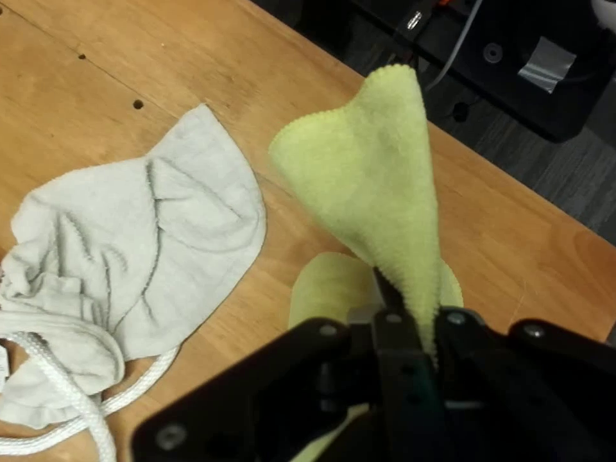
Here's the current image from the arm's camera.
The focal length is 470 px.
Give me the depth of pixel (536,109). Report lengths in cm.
46.1 cm.

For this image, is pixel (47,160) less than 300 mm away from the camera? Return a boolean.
False

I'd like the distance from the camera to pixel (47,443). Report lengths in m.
0.409 m.

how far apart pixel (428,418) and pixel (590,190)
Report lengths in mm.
1613 mm.

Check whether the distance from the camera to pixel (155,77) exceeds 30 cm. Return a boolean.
True

